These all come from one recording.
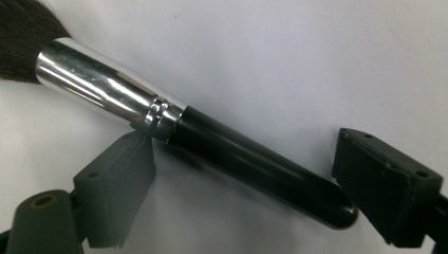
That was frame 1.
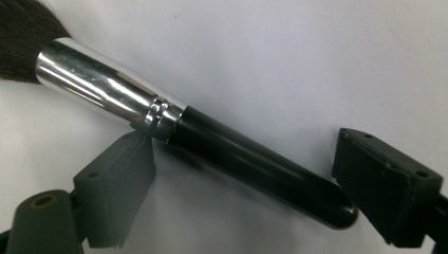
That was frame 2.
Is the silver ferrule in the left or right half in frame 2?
left

